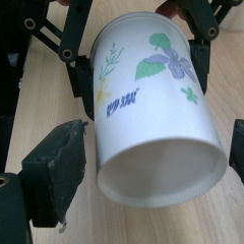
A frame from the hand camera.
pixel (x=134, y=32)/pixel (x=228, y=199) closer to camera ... pixel (x=134, y=32)
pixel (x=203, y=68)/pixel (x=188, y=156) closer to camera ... pixel (x=188, y=156)
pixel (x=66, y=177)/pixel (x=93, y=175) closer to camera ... pixel (x=66, y=177)
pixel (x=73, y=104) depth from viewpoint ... 27.1 centimeters
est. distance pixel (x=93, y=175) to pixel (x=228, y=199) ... 12.1 centimeters
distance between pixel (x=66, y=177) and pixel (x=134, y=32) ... 6.9 centimeters
